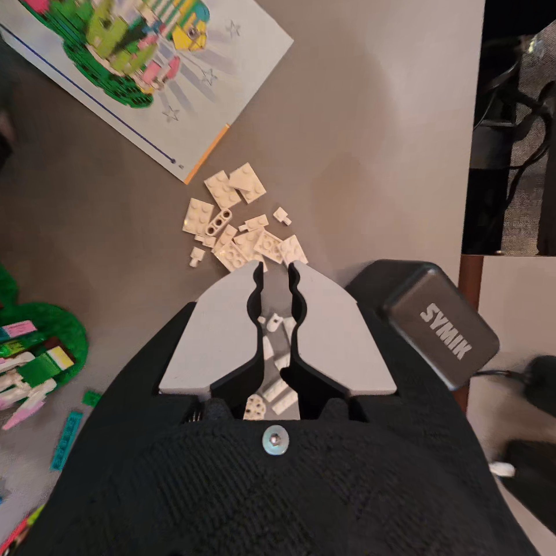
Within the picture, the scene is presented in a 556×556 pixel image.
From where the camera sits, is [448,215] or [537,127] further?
[537,127]

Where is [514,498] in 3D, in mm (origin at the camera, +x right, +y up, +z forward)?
(227, -212, 224)

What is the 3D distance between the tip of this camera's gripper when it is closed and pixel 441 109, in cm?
17.7

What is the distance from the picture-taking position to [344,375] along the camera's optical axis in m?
0.067

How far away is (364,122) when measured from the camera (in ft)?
0.571

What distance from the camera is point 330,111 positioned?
171 millimetres

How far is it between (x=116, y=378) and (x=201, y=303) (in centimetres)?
3.7

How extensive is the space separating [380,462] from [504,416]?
0.266 metres

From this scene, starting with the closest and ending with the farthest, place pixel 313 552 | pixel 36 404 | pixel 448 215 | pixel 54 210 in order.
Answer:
pixel 313 552
pixel 36 404
pixel 54 210
pixel 448 215

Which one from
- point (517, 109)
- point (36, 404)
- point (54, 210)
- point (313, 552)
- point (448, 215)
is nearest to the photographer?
point (313, 552)

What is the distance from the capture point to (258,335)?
80mm

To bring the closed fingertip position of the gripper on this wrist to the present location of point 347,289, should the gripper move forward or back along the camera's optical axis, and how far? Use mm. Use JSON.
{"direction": "forward", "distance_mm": 35}

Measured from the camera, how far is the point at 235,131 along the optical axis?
0.546 feet

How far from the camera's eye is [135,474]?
1.77 inches

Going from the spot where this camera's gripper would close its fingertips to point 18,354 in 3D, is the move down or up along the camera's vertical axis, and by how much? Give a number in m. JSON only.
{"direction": "down", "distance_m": 0.057}

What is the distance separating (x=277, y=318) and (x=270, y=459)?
13.2cm

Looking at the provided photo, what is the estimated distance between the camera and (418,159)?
0.181m

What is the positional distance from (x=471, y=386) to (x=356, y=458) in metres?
0.231

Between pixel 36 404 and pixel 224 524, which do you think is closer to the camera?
pixel 224 524

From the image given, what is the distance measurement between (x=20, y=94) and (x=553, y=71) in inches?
19.42

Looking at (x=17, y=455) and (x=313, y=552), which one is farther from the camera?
(x=17, y=455)

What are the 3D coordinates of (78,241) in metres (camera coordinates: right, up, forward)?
(-0.140, 0.026, 0.164)

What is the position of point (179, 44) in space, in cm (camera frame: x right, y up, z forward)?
(-6.6, 15.7, 15.7)

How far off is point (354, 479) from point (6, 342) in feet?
0.666

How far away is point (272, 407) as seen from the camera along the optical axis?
7.36 inches

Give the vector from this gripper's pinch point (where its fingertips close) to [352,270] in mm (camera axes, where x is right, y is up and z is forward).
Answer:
(60, -2, 41)

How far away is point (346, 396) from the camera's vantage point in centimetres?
6.3
